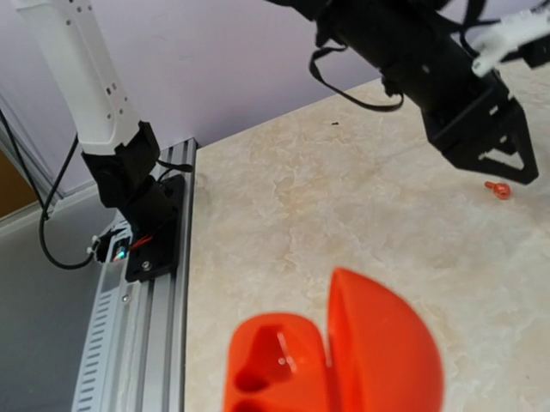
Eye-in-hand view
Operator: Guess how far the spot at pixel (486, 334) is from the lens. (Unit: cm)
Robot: That's 31.4 centimetres.
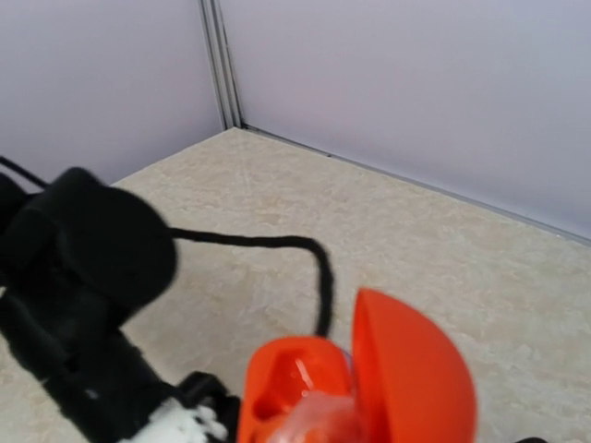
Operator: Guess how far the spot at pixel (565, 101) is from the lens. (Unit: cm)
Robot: That's 50.5 centimetres.
